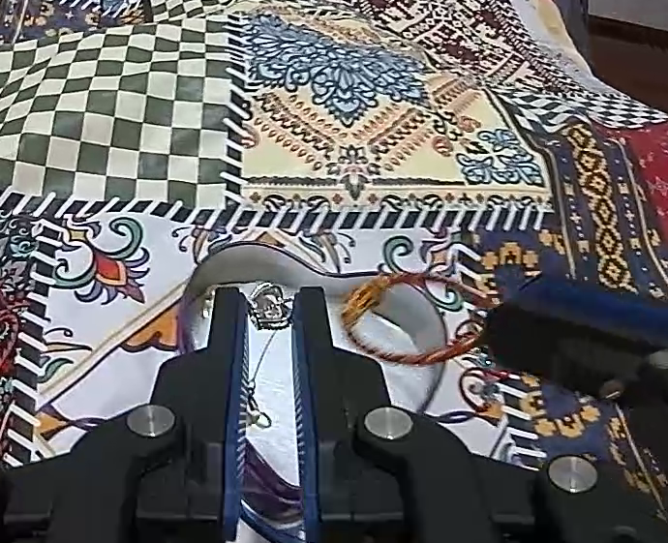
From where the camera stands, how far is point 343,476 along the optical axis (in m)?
0.08

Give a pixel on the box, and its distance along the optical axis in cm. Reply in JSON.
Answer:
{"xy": [412, 323], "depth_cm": 27.0}

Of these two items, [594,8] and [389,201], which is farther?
[594,8]

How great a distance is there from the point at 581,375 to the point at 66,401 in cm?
17.0

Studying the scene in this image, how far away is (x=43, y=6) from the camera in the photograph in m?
0.42

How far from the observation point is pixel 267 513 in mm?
195

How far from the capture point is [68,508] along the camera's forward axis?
0.213 feet

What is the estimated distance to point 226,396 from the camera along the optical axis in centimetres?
9.1

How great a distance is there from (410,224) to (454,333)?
5.9 centimetres

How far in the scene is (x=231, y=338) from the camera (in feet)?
0.35

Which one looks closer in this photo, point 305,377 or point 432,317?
point 305,377

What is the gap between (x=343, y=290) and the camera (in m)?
0.26

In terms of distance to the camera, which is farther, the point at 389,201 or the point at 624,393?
the point at 389,201

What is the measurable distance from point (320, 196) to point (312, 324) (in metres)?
0.18

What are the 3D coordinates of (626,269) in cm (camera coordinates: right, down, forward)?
(17.6, 0.6, 32.8)

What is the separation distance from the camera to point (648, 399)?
10.8 centimetres

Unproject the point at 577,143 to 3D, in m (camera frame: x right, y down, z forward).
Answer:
(0.155, -0.074, 0.346)

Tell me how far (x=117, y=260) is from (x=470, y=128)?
21.7 centimetres
